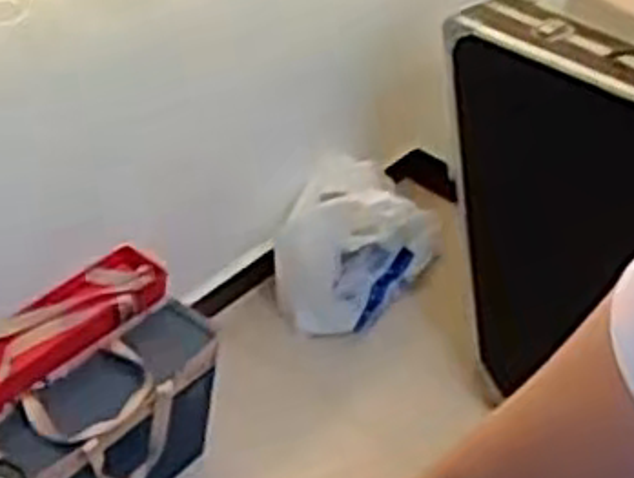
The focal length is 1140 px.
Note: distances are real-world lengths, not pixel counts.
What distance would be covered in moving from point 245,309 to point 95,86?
58.7cm

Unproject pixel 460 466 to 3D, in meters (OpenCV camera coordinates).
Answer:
(0.050, 0.079, 0.403)

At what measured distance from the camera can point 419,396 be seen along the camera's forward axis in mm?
2075

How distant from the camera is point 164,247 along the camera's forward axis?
1.927 meters

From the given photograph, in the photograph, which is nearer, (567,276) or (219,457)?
(567,276)

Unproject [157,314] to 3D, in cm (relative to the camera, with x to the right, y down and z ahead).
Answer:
(-22.2, 10.5, 157.7)

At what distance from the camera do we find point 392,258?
2.038 metres

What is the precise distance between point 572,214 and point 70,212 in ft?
2.474

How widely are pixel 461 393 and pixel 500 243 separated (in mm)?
455

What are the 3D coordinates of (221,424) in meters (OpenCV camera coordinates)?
(-0.163, 0.315, 1.939)

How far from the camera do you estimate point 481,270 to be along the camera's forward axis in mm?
1762

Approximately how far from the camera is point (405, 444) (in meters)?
2.117

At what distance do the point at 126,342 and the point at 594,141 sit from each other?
743 mm

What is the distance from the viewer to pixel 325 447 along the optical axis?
81.06 inches

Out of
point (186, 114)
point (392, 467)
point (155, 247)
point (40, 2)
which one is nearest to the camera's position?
point (40, 2)

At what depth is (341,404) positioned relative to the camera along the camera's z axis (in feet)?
6.572

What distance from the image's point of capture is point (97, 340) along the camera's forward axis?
1.501 meters

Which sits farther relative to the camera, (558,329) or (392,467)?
(392,467)

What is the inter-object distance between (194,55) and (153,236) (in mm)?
401

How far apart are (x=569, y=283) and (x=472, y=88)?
367 mm

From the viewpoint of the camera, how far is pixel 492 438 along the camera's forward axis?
1.303 ft

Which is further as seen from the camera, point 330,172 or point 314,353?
point 330,172

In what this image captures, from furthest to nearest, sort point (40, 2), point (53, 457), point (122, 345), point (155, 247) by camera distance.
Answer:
point (155, 247) > point (122, 345) > point (53, 457) > point (40, 2)
